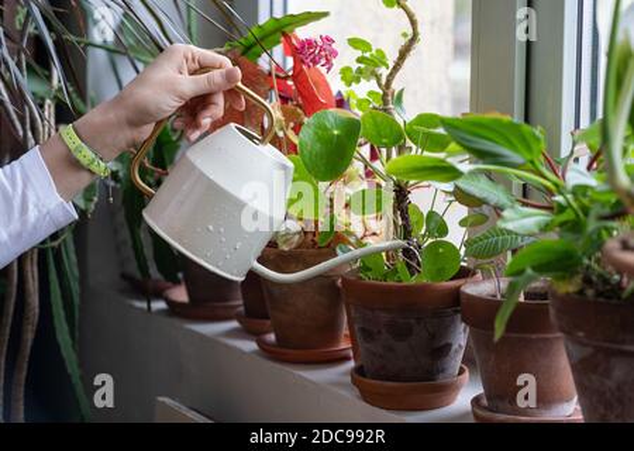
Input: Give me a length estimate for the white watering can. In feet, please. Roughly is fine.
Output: 1 foot
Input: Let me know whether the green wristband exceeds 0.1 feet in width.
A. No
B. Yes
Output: A
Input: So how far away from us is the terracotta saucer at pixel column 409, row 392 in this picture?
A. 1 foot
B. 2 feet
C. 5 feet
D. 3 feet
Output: C
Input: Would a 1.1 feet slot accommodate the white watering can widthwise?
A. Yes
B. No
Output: A
